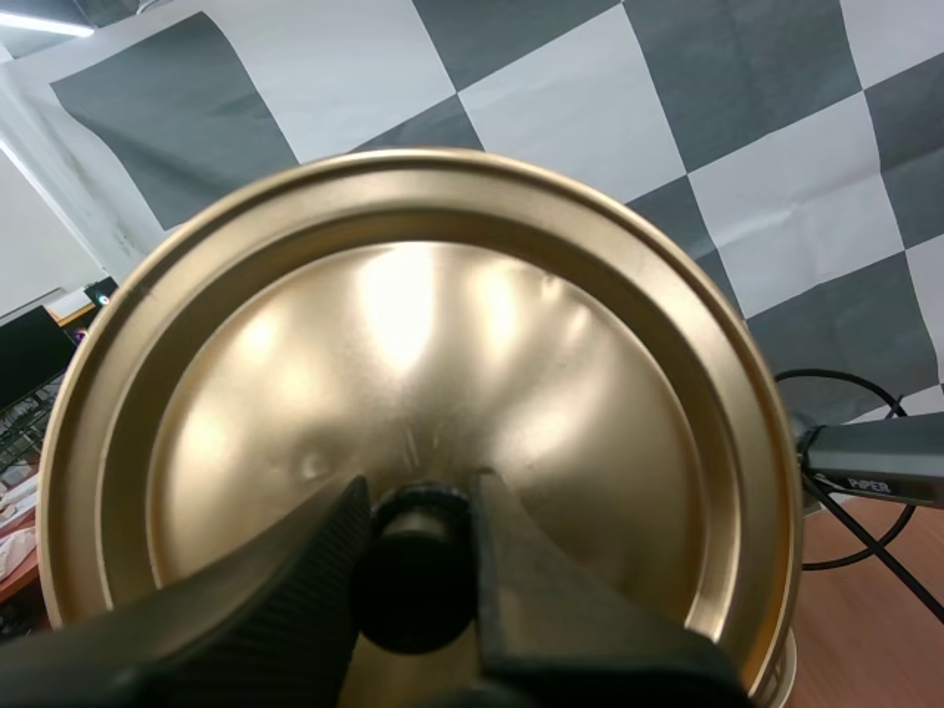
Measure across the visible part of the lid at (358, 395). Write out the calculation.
Real size ~ 18.0 cm
Edges: (71, 368), (789, 437)
Apparent size = sqrt((789 - 71)**2 + (437 - 368)**2) = 721 px
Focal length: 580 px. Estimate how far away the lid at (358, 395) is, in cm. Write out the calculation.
Distance = focal length * real size / apparent size = 580 * 18.0 / 721 = 14.5 cm
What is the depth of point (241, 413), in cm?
15.0
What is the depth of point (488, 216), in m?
0.147
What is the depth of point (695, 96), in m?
0.507
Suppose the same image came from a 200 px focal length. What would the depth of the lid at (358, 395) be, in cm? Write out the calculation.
Distance = focal length * real size / apparent size = 200 * 18.0 / 721 = 5.0 cm
